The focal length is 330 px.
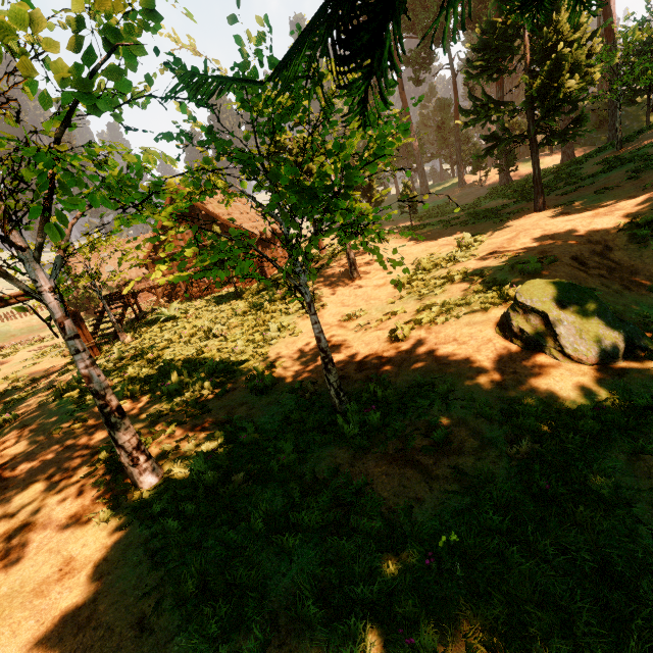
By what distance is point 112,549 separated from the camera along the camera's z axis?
13.3ft

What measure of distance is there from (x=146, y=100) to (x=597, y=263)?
1039 centimetres

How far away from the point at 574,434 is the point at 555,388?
3.06 feet

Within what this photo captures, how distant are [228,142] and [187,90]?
648mm

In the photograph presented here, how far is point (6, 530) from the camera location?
5.00m

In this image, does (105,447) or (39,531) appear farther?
(105,447)

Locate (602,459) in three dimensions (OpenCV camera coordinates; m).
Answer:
(3.02, 1.46, 3.57)

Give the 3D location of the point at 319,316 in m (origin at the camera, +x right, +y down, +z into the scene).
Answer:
(-0.23, -0.34, 11.43)

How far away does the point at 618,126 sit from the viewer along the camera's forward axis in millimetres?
16844

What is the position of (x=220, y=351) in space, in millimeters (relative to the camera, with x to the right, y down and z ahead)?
(-3376, 799, 10438)

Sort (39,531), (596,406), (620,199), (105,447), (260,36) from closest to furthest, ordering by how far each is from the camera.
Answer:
(260,36)
(596,406)
(39,531)
(105,447)
(620,199)

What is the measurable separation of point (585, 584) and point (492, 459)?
137cm

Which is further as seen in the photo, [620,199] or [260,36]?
[620,199]

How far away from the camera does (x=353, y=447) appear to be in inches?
182

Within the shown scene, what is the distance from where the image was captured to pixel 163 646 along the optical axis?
9.50 feet

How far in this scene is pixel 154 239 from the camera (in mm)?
4129

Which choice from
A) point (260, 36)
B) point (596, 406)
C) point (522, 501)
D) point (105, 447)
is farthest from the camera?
point (105, 447)

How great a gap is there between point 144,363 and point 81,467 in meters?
5.43

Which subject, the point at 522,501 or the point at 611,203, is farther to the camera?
the point at 611,203

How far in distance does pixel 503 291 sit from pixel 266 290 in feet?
36.1

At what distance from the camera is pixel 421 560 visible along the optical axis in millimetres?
3025

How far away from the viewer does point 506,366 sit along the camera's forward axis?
5.33 metres

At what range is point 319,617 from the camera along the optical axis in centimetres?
277
